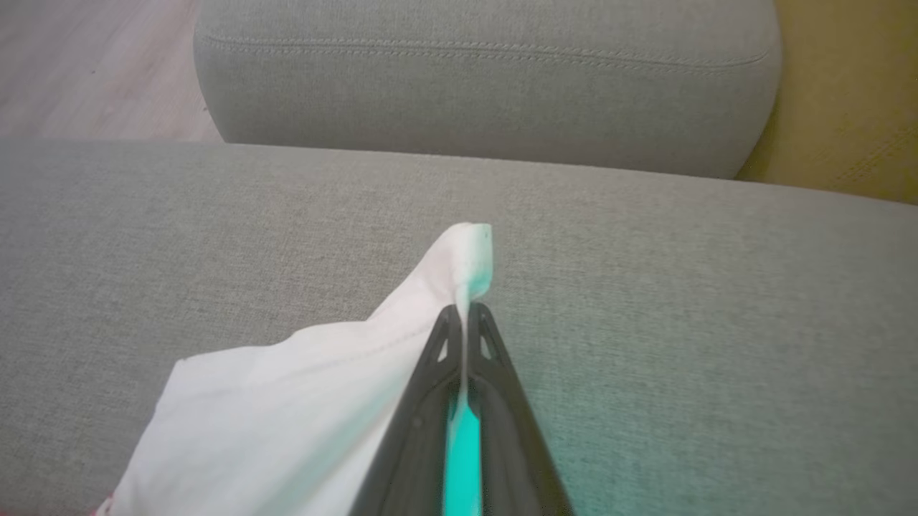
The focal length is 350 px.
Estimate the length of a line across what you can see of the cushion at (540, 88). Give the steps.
Real span ≈ 51.2 cm
Opposite edges: (202, 88), (775, 88)
Apparent span = 775 - 202 = 573 px
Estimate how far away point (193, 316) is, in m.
0.154
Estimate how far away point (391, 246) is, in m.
0.165
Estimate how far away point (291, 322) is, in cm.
14.9
